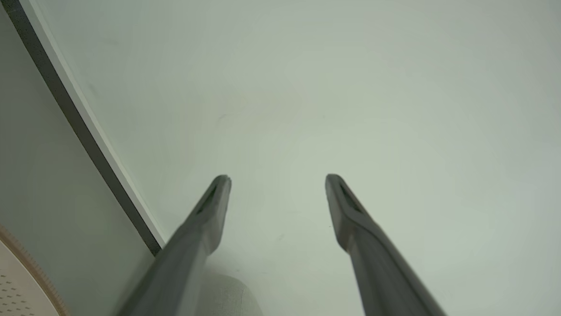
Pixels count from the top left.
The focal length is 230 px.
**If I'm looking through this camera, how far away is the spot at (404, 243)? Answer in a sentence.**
I'd say 0.775 m.

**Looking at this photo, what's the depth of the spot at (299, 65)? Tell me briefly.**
Roughly 0.514 m.

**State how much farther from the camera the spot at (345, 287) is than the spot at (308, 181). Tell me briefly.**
Estimated 0.225 m.

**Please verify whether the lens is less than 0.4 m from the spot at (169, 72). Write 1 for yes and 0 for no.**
0

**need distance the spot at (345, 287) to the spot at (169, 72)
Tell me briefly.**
Around 0.918 m.

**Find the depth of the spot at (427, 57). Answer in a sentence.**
I'd estimate 0.514 m.

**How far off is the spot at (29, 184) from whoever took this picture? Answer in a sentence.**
It's roughly 0.430 m from the lens.

